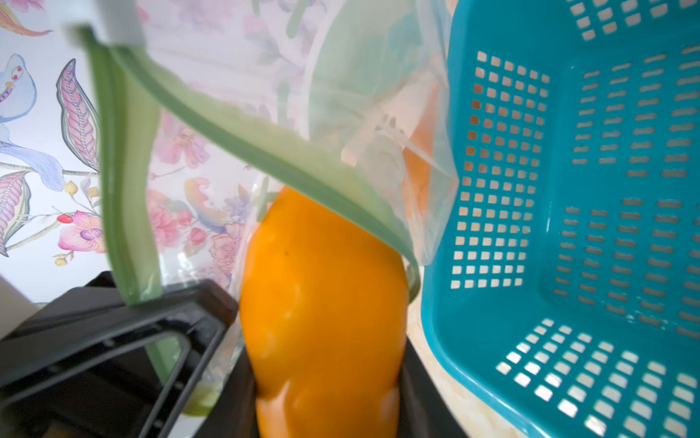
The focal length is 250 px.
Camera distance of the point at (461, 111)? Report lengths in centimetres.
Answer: 17.5 centimetres
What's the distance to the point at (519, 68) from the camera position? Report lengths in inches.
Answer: 7.4 inches
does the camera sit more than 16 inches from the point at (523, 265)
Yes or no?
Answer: no
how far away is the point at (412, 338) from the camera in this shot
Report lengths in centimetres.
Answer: 32.8 centimetres
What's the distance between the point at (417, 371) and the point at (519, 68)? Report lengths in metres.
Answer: 0.217 metres
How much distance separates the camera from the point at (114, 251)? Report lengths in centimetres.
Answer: 7.2 centimetres
